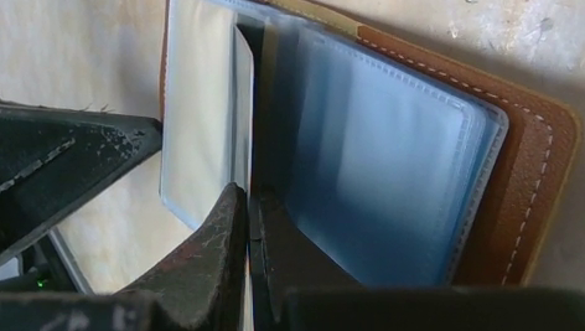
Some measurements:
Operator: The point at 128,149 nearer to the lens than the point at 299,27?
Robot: nope
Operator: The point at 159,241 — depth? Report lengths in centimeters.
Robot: 26 cm
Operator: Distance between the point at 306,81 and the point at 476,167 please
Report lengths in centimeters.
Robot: 6 cm
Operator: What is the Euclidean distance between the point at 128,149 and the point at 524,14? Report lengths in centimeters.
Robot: 16 cm
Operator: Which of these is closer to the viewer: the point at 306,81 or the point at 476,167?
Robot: the point at 476,167
